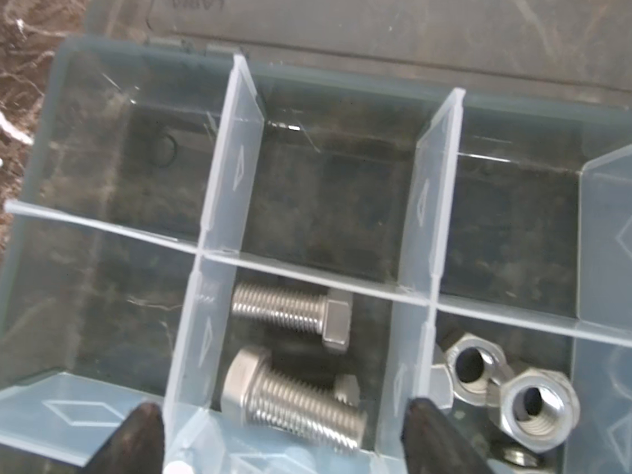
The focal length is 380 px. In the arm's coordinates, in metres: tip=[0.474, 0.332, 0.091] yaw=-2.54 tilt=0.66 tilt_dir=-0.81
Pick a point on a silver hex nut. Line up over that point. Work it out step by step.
Silver hex nut: pixel (534, 401)
Where the gripper would land: (306, 363)
Gap right in the image ≈ 0.083 m
Gap up in the image ≈ -0.008 m
Image right, in the arm's axes = (cos(yaw), sin(yaw)) = (cos(-2.54), sin(-2.54)) = (-0.824, -0.566)
Image up, in the arm's axes = (-sin(yaw), cos(yaw)) = (0.566, -0.824)
Move = gap right * image right + gap up * image up = 0.083 * (-0.824, -0.566) + (-0.008) * (0.566, -0.824) = (-0.073, -0.040) m
Goal = tip + move = (0.474, 0.332) + (-0.073, -0.040) = (0.401, 0.292) m
Distance to move = sqrt((-0.073)^2 + (-0.040)^2) = 0.083 m
Lined up to begin with (within 0.02 m)? 0.083 >= 0.02, so no
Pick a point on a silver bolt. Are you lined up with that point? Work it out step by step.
Silver bolt: pixel (264, 397)
Where the gripper would land: (306, 363)
Gap right in the image ≈ -0.015 m
Gap up in the image ≈ -0.010 m
Image right, in the arm's axes = (cos(yaw), sin(yaw)) = (cos(-2.54), sin(-2.54)) = (-0.824, -0.566)
Image up, in the arm's axes = (-sin(yaw), cos(yaw)) = (0.566, -0.824)
Move = gap right * image right + gap up * image up = -0.015 * (-0.824, -0.566) + (-0.010) * (0.566, -0.824) = (0.007, 0.017) m
Goal = tip + move = (0.474, 0.332) + (0.007, 0.017) = (0.481, 0.349) m
Distance to move = sqrt(0.007^2 + 0.017^2) = 0.018 m
Lined up (within 0.02 m)? 0.018 < 0.02, so yes
